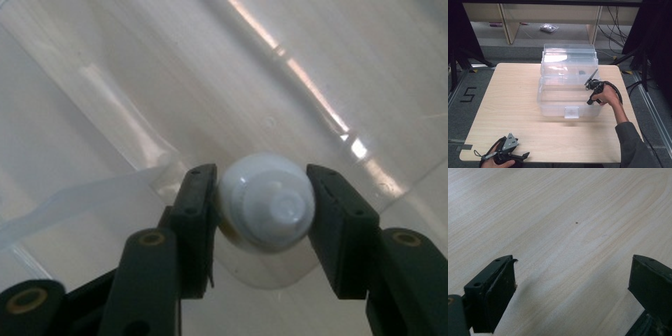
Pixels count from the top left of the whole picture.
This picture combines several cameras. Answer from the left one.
* **depth reading for the box at column 109, row 98 (millimetres):** 163
* **distance camera to the spot at column 447, row 115 (millimetres):** 146
* **nearest to cam (the spot at column 162, row 259|the spot at column 420, row 178):** spot at column 162, row 259
* **distance from the spot at column 447, row 115 to the box at column 109, row 98 (millimetres):** 172
* **range to the spot at column 44, row 191 (millimetres):** 173
